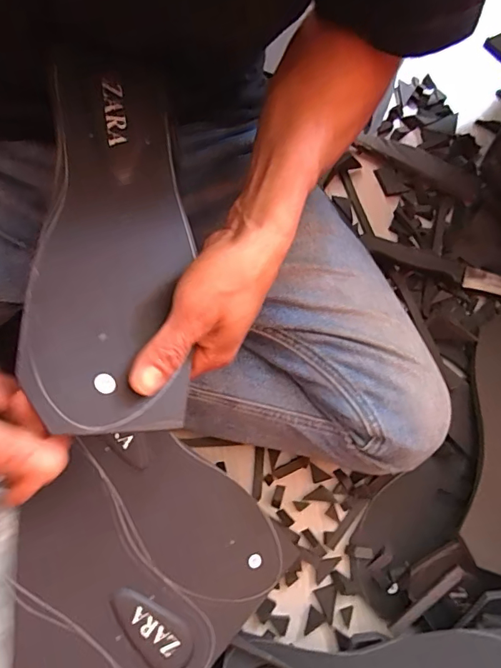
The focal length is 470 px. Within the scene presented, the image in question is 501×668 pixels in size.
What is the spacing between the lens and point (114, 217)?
297mm

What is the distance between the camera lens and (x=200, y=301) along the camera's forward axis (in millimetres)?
269

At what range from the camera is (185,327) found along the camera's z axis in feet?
0.88

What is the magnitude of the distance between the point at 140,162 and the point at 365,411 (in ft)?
0.80

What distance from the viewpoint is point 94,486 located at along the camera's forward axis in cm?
39.0

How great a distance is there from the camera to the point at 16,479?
0.789 ft

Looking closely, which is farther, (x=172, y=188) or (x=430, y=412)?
(x=430, y=412)

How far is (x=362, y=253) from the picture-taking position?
428 millimetres

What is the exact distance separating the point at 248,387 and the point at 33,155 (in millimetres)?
258

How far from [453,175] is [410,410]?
0.34 metres

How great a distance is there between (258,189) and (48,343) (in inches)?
6.28

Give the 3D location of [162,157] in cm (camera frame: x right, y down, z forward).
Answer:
(-5.9, -11.8, 31.7)

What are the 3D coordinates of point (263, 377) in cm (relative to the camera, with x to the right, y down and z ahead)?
(1.2, 3.8, 40.9)

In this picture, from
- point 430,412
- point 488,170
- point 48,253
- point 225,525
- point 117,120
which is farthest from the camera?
point 488,170

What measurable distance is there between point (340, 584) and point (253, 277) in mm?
331

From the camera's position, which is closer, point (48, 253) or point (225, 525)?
point (48, 253)

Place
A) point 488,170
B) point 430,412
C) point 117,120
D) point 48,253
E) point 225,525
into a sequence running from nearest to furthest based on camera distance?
point 48,253, point 117,120, point 430,412, point 225,525, point 488,170

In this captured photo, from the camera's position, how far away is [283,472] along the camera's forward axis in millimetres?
480

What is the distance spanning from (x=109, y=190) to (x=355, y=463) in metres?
0.29

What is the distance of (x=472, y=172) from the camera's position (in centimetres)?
56.4

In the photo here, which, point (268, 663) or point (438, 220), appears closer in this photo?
point (268, 663)

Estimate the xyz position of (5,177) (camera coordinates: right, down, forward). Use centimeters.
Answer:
(-20.6, -13.1, 39.5)

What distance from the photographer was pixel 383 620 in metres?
0.44
